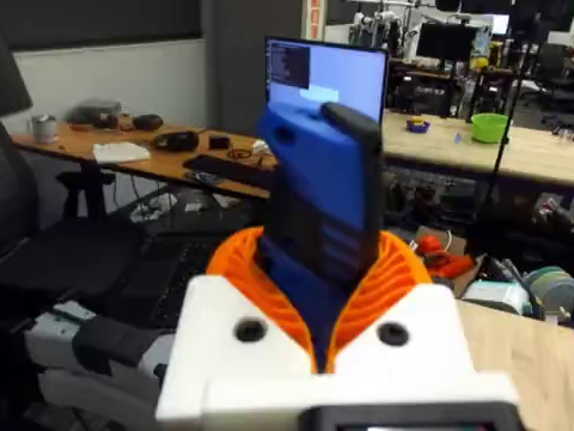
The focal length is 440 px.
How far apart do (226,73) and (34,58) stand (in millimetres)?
1438

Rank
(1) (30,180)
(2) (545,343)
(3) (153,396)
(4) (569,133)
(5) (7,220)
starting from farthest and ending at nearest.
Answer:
(4) (569,133)
(1) (30,180)
(5) (7,220)
(2) (545,343)
(3) (153,396)

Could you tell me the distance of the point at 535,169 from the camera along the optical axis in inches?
83.97

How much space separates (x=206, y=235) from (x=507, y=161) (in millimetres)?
1778

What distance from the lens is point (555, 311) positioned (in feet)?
3.462

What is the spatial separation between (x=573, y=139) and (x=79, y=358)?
3019mm

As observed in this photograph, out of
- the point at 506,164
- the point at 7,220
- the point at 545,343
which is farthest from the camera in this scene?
the point at 506,164

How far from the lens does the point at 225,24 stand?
3209 millimetres

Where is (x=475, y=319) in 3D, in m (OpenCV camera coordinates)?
(0.379, 0.208, 0.866)

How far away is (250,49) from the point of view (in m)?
3.172

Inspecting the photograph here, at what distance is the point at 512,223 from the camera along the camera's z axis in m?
2.332

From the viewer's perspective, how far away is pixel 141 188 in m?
3.122

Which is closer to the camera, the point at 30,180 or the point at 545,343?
the point at 545,343

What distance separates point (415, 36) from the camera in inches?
204.99

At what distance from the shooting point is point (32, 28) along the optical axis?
7.066 ft

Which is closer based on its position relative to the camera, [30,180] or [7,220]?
[7,220]

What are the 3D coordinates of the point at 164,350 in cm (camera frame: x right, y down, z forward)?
(-13.0, 14.3, 47.5)

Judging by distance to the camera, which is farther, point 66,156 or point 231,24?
point 231,24

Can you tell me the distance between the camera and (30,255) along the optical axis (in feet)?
5.511

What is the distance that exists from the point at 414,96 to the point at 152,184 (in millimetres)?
1970

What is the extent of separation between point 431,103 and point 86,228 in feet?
12.489

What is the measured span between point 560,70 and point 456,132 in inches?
171.53

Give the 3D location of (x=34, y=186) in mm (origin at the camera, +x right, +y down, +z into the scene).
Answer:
(-1081, -127, 1921)
